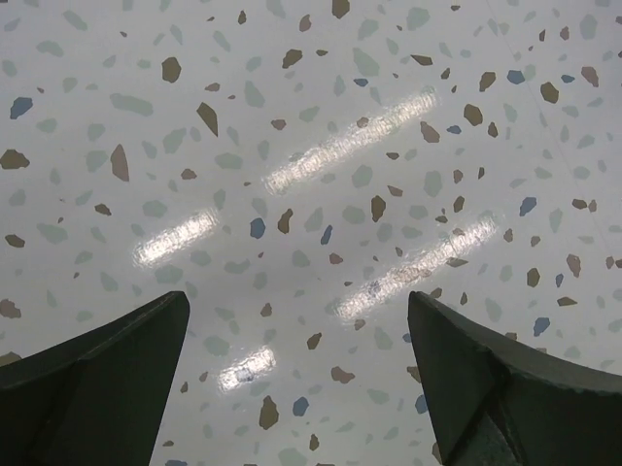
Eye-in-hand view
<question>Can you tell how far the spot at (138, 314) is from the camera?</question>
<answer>115 mm</answer>
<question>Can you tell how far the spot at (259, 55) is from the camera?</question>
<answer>289 mm</answer>
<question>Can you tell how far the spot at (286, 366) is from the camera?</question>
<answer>297 mm</answer>
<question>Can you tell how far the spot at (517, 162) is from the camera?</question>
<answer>313 mm</answer>
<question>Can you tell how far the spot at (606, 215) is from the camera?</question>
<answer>323 mm</answer>
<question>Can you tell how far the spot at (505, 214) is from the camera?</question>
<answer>313 mm</answer>
